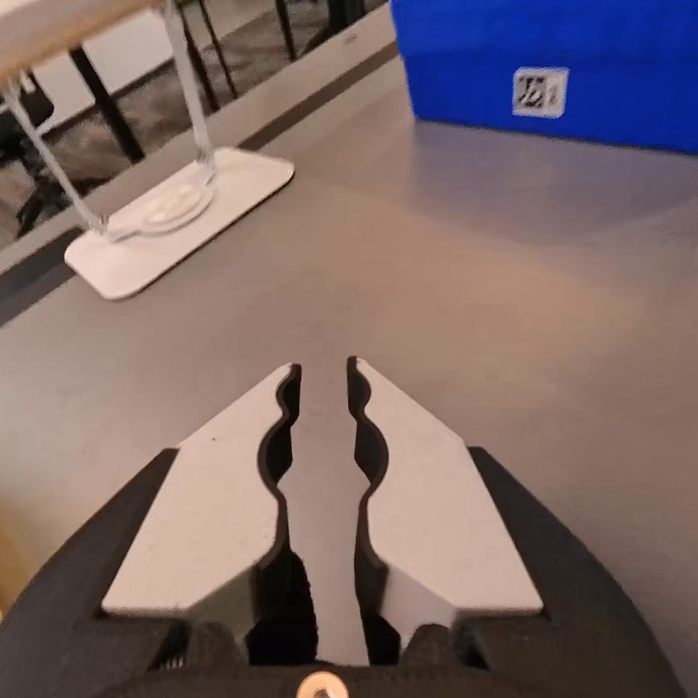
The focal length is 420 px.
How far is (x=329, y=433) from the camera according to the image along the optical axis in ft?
0.738

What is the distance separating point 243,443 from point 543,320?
205mm

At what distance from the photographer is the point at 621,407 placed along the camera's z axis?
20.0 cm

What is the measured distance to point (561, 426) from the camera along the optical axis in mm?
199

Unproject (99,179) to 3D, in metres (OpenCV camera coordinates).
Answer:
(-1.407, -0.909, 2.438)

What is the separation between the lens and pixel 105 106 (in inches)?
68.82

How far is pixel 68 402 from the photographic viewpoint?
0.294 meters

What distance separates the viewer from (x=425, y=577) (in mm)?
63

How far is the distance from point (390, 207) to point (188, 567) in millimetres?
341

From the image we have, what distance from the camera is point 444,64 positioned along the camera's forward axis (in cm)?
40.1

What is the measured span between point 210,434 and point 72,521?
0.197 meters

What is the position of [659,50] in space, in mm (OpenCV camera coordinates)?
(184, -173, 295)

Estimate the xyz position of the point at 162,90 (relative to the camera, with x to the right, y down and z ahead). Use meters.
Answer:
(-1.619, -2.140, 3.884)

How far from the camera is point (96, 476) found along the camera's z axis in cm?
24.0

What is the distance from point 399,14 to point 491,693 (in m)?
0.472

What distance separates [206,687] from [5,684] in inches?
1.08

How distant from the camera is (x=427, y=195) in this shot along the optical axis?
363 mm
